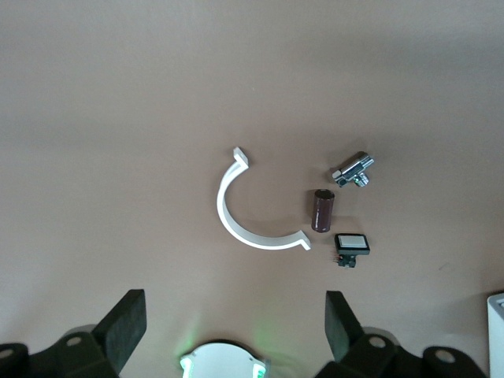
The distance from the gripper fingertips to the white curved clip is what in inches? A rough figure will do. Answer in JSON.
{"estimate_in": 13}
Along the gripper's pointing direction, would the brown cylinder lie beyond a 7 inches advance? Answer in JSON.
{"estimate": true}
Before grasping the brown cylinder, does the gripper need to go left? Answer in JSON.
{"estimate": false}
